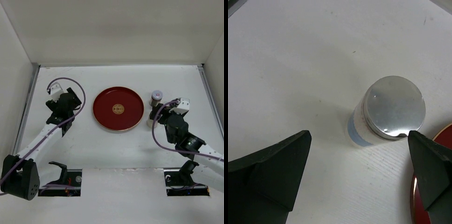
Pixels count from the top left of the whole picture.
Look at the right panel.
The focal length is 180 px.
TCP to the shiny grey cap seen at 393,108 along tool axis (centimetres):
2.4
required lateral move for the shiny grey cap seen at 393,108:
right
